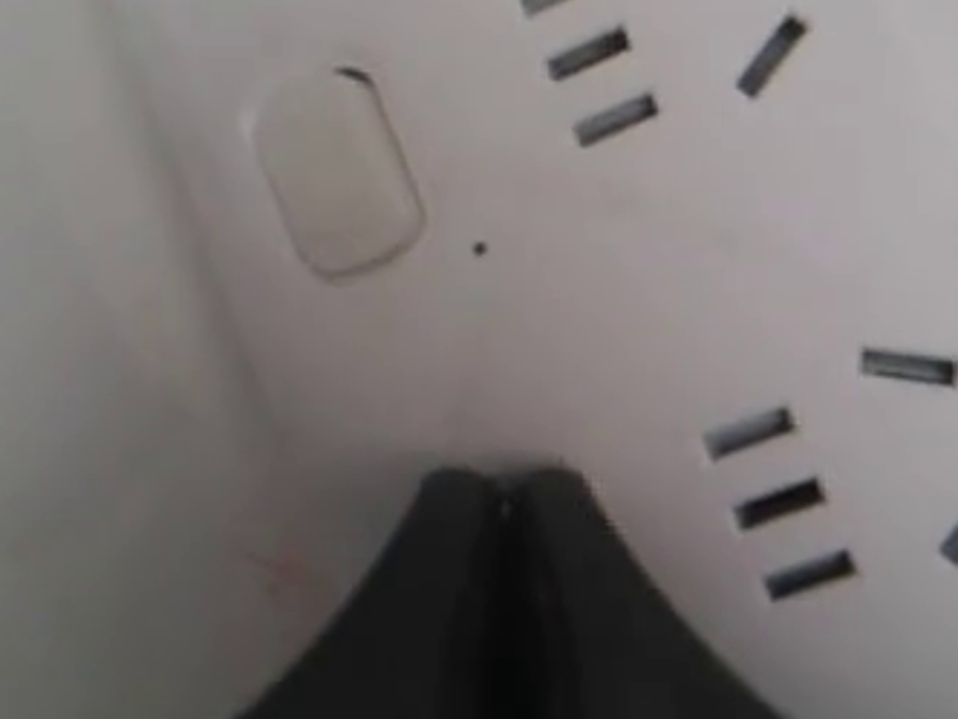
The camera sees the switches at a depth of 14 centimeters.
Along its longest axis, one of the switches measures 2 centimeters.
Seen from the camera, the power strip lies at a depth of 13 centimeters.
